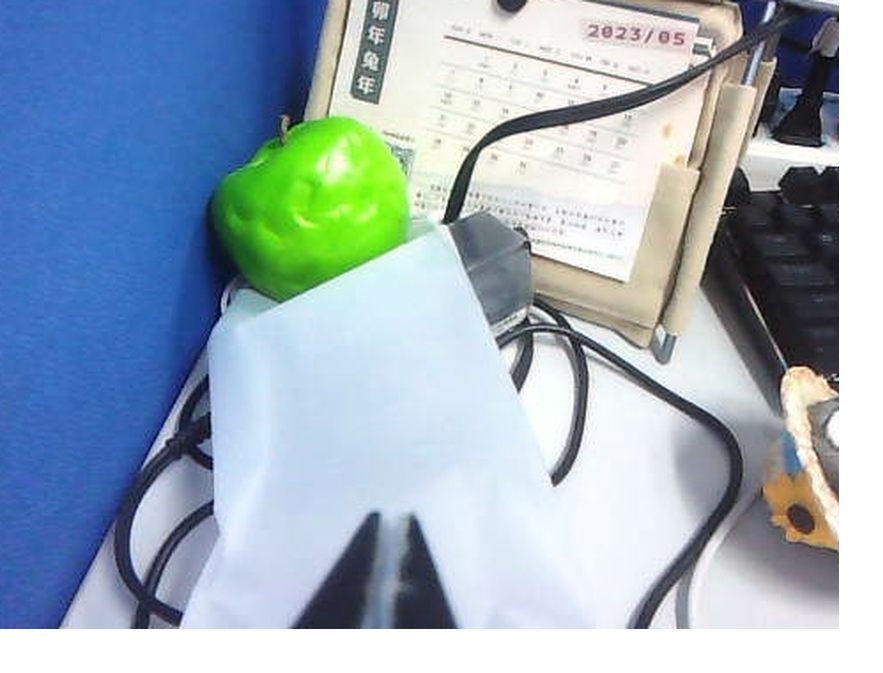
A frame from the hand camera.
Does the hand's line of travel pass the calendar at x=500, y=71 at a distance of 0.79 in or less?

No.

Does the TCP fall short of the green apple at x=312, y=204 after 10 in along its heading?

No.

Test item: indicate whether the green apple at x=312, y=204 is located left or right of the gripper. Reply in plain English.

left

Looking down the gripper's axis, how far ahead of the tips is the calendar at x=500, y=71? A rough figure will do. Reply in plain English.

Close to 11 in.

